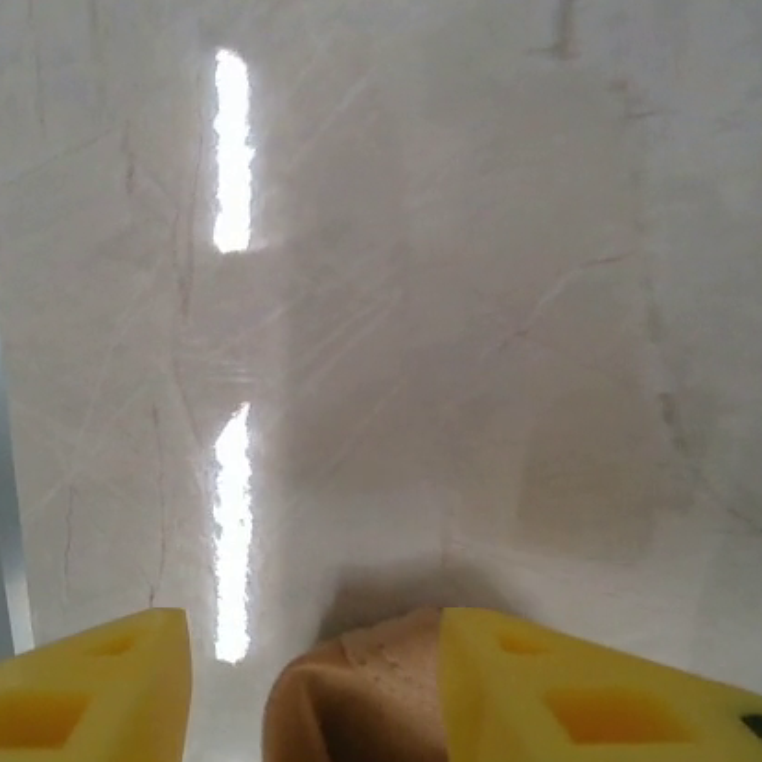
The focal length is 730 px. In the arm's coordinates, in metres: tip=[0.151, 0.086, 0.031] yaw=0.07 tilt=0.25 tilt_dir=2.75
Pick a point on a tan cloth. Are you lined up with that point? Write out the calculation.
Tan cloth: pixel (352, 711)
Going straight down, the gripper lands at: (343, 556)
Error right in the picture ≈ 0.004 m
Error up in the picture ≈ -0.021 m
Picture right, in the arm's axes = (cos(yaw), sin(yaw)) = (cos(0.07), sin(0.07)) = (0.998, 0.070)
Picture up, in the arm's axes = (-sin(yaw), cos(yaw)) = (-0.070, 0.998)
Move = error right × picture right + error up × picture up = 0.004 × (0.998, 0.070) + (-0.021) × (-0.070, 0.998) = (0.005, -0.021) m
Target = tip + move = (0.151, 0.086) + (0.005, -0.021) = (0.156, 0.065) m
Distance to move = √(0.005² + (-0.021)²) = 0.022 m
Lined up (within 0.02 m)? 0.022 ≥ 0.02, so no
